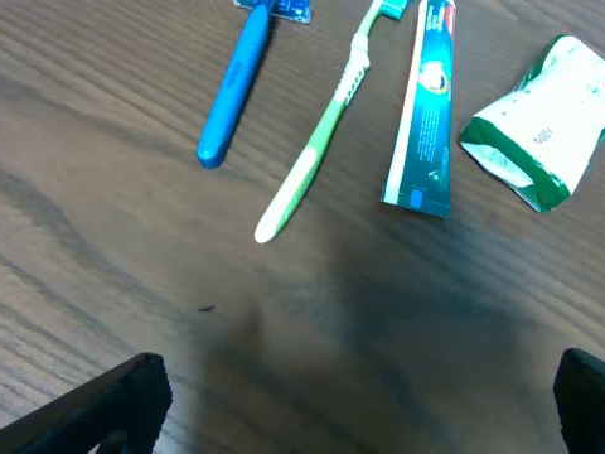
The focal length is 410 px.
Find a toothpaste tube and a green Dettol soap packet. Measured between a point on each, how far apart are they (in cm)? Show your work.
Toothpaste tube: at (417, 184), depth ≈ 19.1 cm
Green Dettol soap packet: at (532, 136), depth ≈ 18.3 cm
Difference across the image ≈ 5.4 cm
Depth difference = 19.1 - 18.3 = 0.8 cm
Straight-line distance = sqrt(difference across the image^2 + depth difference^2) = sqrt(5.4^2 + 0.8^2) = 5.5 cm
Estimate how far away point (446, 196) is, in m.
0.193
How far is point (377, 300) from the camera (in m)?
0.177
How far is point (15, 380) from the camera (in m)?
0.148
